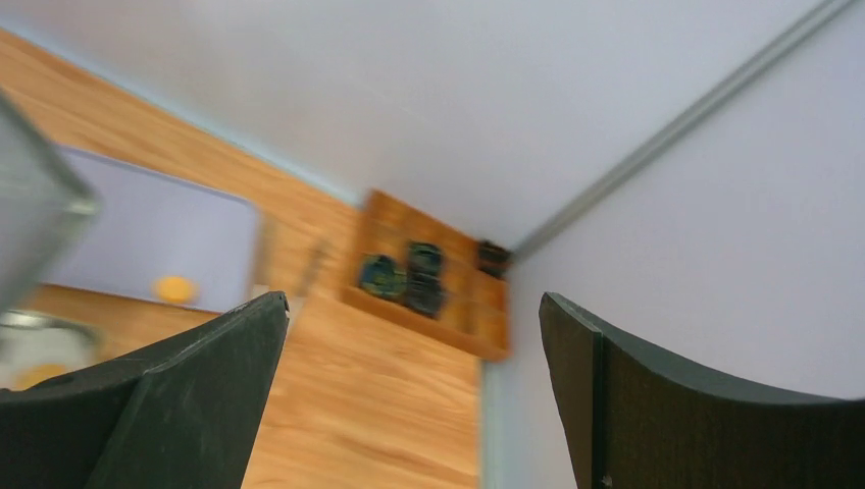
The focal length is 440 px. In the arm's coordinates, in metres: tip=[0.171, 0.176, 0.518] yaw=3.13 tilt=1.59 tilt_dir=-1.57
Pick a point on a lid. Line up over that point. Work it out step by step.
Lid: at (49, 206)
Spot straight below the gripper: below the image
Error right in the image ~ -0.208 m
Error up in the image ~ 0.189 m
Image right, in the arm's axes = (cos(yaw), sin(yaw)) = (cos(3.13), sin(3.13)) = (-1.000, 0.012)
Image up, in the arm's axes = (-sin(yaw), cos(yaw)) = (-0.012, -1.000)
Move = error right * image right + error up * image up = -0.208 * (-1.000, 0.012) + 0.189 * (-0.012, -1.000) = (0.206, -0.191) m
Target = tip + move = (0.171, 0.176) + (0.206, -0.191) = (0.377, -0.015) m
Distance to move = sqrt(0.206**2 + (-0.191)**2) = 0.281 m
Lined up already (within 0.02 m)? 0.281 >= 0.02, so no
